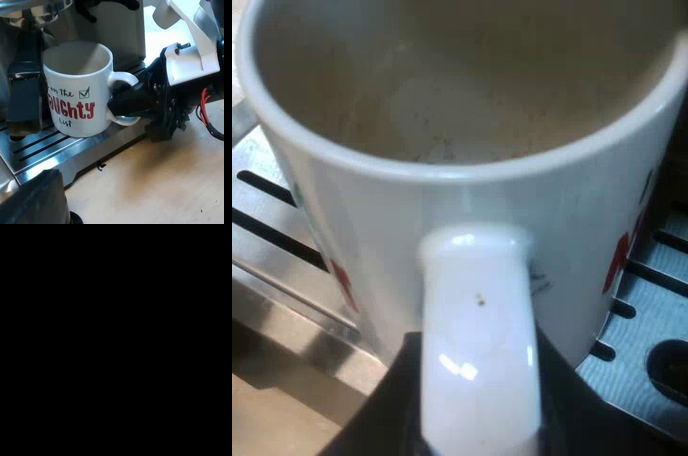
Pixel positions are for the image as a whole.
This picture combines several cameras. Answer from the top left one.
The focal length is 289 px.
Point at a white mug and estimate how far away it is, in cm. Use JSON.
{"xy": [78, 91], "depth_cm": 31.4}
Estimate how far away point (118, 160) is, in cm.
41.5
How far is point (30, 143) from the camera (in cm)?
35.5
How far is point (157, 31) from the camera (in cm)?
74.6
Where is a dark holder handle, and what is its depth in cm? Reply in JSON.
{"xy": [23, 91], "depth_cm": 20.7}
